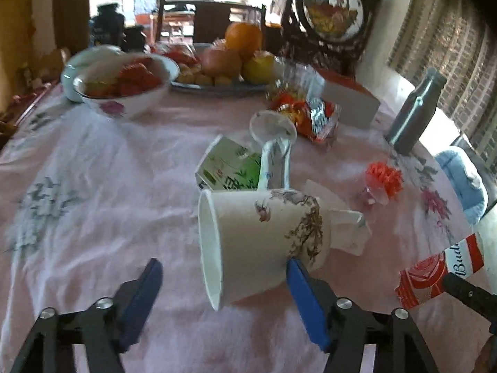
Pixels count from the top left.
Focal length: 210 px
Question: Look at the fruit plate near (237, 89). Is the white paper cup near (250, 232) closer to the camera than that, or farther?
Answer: closer

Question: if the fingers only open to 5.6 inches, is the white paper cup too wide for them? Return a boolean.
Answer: false

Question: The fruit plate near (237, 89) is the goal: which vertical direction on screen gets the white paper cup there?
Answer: up

